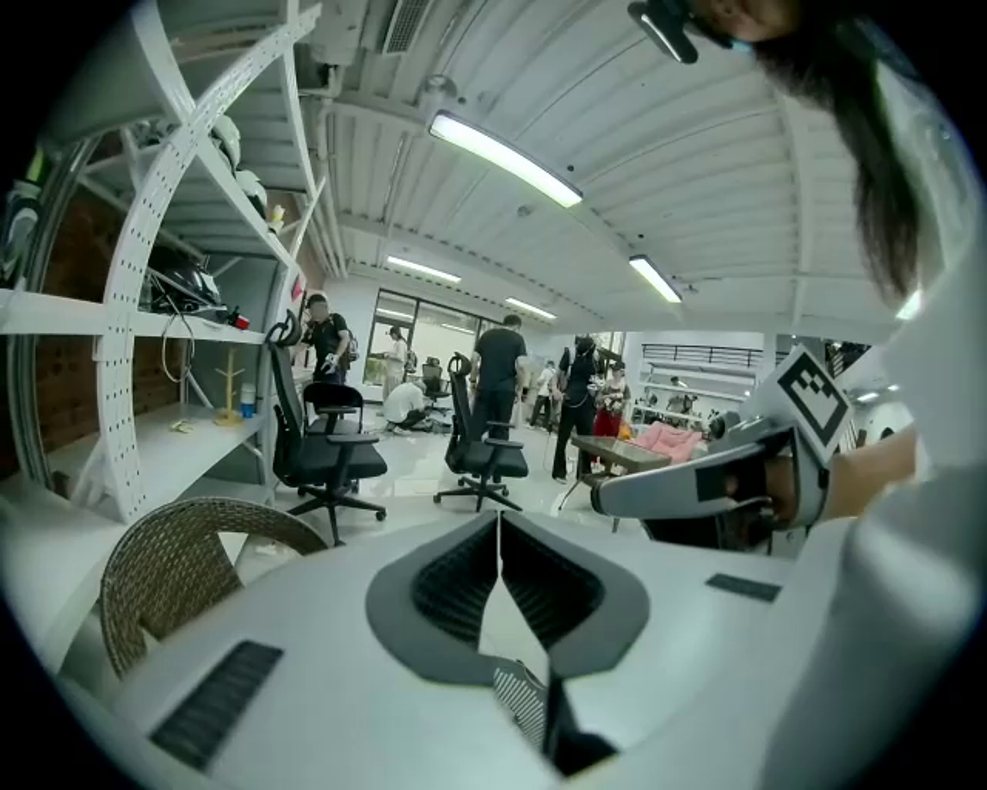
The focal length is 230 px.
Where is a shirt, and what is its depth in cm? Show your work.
Pixel: (406, 395)
Opposite edges: (384, 412), (420, 392)
Apparent size = √((420 - 384)² + (412 - 392)²) = 41 px
True size ≈ 56.3 cm
Depth = focal length · true size / apparent size = 230 · 56.3 / 41 = 315.8 cm
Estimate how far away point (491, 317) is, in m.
5.476
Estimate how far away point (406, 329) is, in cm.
480.7
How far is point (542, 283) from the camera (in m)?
3.855
